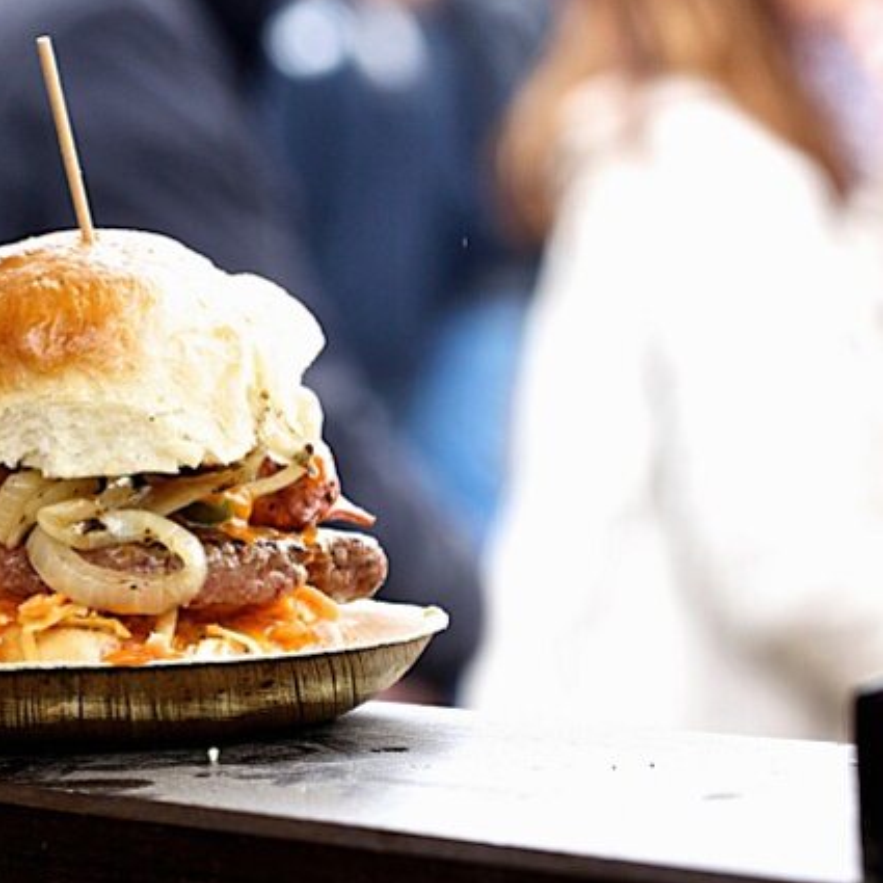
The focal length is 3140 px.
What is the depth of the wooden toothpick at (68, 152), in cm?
174.1
